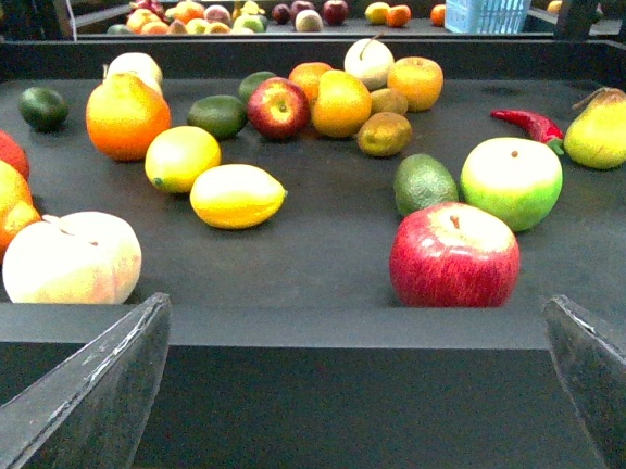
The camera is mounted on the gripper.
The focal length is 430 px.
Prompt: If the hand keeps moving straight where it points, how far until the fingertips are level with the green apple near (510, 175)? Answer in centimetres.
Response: Approx. 25.4 cm.

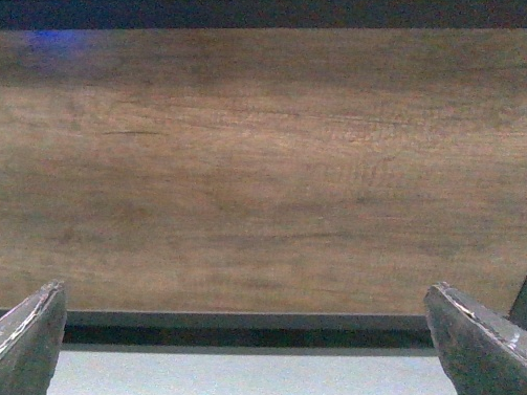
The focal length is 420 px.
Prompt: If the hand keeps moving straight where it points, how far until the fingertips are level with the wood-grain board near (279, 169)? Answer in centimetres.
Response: Approx. 36.3 cm.

